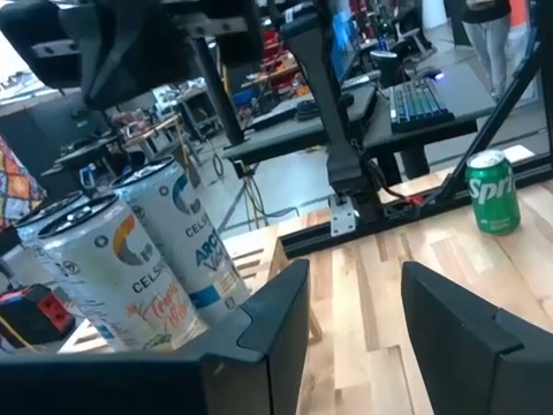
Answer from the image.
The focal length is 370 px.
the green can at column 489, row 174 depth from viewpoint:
0.54 m
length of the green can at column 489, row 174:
0.13 m
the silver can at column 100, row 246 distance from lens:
0.23 m
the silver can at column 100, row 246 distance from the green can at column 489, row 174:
0.50 m
